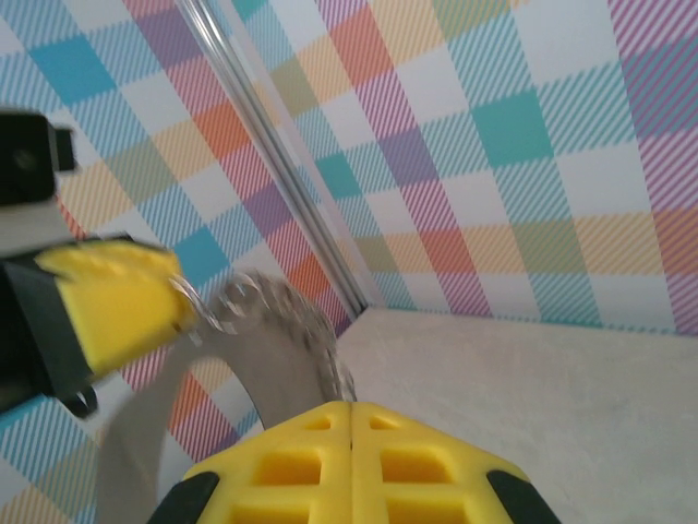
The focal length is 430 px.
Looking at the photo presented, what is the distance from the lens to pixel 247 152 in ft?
2.757

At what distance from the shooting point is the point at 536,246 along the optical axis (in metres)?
0.615

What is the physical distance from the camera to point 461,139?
59.6cm

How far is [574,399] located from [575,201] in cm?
24.5

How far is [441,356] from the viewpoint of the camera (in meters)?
0.702

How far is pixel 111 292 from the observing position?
0.152 metres

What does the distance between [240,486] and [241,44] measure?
33.39 inches

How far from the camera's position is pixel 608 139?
475mm

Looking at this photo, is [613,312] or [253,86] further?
[253,86]

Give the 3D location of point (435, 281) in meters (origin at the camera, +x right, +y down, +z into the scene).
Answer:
(0.171, 0.033, 0.799)

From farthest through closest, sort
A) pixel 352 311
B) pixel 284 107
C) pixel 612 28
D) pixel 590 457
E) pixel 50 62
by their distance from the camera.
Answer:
pixel 352 311 > pixel 284 107 > pixel 50 62 > pixel 590 457 > pixel 612 28

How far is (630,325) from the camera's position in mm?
585

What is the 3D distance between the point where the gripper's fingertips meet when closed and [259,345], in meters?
0.089

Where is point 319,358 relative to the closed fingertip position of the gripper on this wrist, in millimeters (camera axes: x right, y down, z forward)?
(-12, 6, 91)

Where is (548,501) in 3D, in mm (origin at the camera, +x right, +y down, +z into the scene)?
(207, 242, 431)

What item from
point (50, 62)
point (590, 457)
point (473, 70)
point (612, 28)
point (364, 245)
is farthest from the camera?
point (364, 245)

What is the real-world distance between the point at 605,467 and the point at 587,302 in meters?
0.248

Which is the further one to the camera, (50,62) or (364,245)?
(364,245)

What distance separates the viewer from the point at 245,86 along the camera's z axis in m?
0.815

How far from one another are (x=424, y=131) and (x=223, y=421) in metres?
0.624

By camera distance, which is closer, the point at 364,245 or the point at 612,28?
the point at 612,28

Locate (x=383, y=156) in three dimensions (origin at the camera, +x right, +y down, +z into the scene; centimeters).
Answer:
(6.5, -17.7, 70.9)

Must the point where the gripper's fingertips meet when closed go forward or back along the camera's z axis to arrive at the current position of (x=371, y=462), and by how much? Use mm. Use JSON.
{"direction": "back", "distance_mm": 27}

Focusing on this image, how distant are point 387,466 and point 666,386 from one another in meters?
0.553

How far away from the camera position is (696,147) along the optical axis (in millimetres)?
428

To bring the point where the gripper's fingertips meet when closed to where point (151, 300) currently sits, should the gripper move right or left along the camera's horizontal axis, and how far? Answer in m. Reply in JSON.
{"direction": "left", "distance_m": 0.072}

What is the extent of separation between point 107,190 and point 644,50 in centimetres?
72.9
